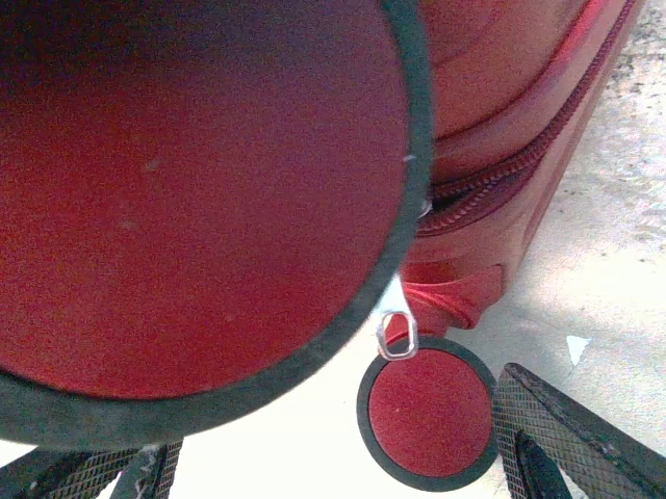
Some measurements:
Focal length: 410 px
Camera-to-point x=278, y=479 range?
A. 0.203 m
B. 0.072 m
C. 0.144 m
D. 0.102 m
Answer: A
Find the depth of point x=531, y=279.
A. 0.208 m
B. 0.362 m
Answer: A
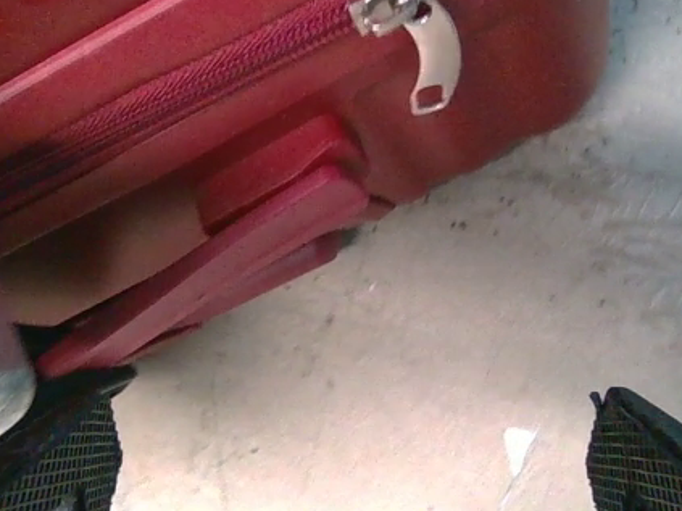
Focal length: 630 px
Camera-to-point x=276, y=416 range?
A. 0.150 m
B. 0.245 m
Answer: B
Find the depth of point x=113, y=466.
A. 0.099 m
B. 0.148 m
Answer: A
